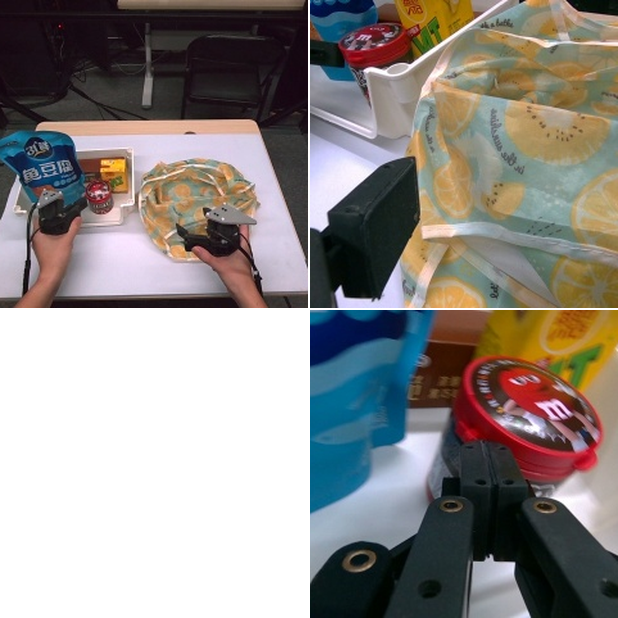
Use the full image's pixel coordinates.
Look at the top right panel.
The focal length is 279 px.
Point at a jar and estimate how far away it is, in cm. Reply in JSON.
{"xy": [377, 43], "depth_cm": 25.6}
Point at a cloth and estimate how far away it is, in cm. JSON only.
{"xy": [562, 128], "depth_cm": 13.2}
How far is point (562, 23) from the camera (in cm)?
21.5
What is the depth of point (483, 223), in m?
0.15
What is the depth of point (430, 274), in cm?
16.4
